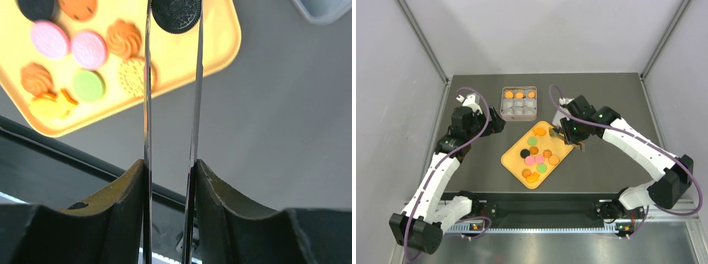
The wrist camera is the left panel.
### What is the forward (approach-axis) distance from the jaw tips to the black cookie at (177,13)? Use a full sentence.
Only counting the approach direction, the black cookie at (177,13) is forward of the fingertip plane by 3.3 in.

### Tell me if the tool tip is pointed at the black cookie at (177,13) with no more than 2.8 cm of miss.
nope

